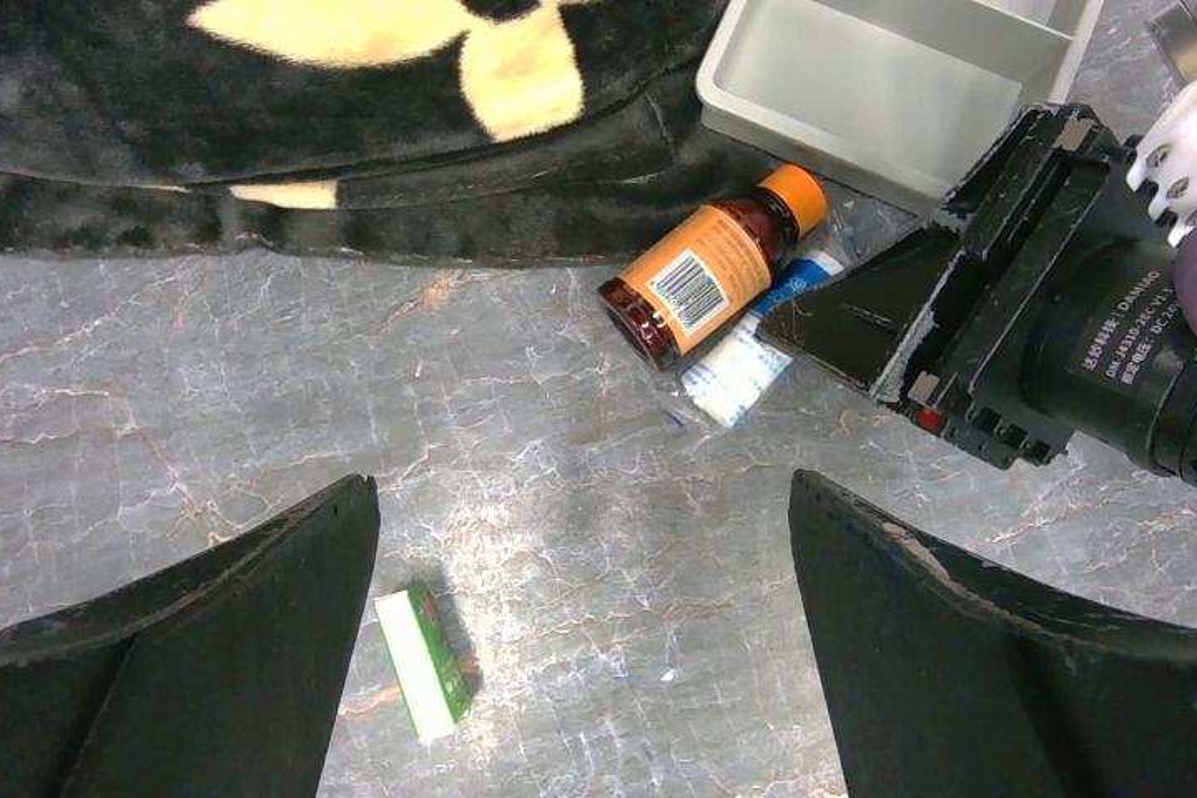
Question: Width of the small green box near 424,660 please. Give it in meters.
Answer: approximately 0.024 meters

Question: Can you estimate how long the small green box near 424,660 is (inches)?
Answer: approximately 2.3 inches

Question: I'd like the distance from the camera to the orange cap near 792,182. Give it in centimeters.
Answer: approximately 29.5 centimeters

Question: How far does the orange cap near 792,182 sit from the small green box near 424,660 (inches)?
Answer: approximately 9.6 inches

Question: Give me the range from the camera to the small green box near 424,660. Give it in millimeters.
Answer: approximately 281 millimeters

